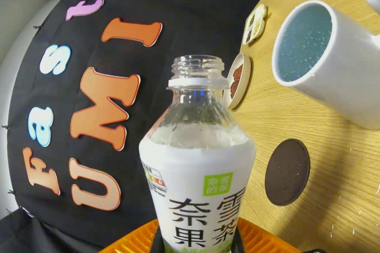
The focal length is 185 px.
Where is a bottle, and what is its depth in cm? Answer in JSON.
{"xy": [197, 178], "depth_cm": 7.3}
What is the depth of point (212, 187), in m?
0.08
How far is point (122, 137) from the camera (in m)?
0.71
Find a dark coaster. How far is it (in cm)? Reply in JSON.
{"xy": [287, 172], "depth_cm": 19.8}
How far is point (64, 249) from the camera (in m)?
0.65
